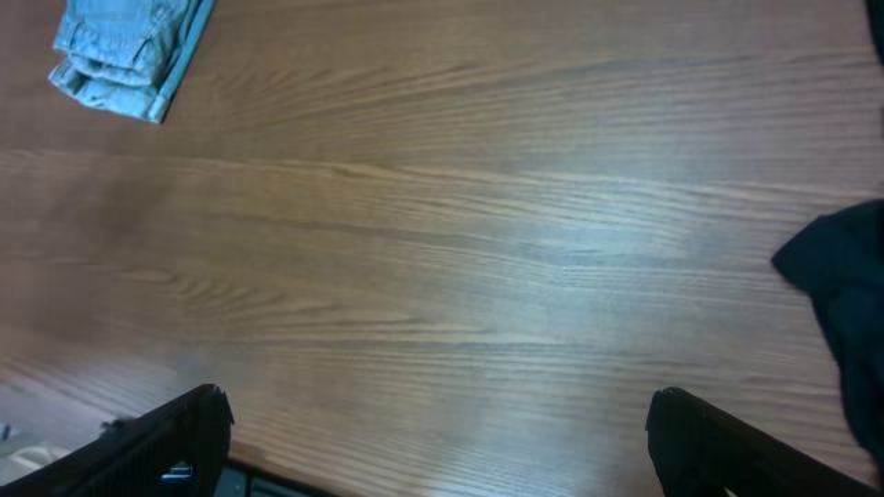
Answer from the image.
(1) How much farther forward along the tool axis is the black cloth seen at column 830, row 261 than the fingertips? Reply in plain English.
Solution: In the pointing direction, the distance still to close between the jaws and the black cloth seen at column 830, row 261 is 9.5 in.
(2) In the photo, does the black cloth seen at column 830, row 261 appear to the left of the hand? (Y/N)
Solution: N
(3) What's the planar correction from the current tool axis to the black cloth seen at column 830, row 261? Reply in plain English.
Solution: The sideways and vertical offset from the gripper's axis to the black cloth seen at column 830, row 261 is 12.0 in to the right and 3.3 in down.
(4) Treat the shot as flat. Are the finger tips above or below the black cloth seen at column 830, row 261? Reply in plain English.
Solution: The finger tips appear below the black cloth seen at column 830, row 261 in the shot.
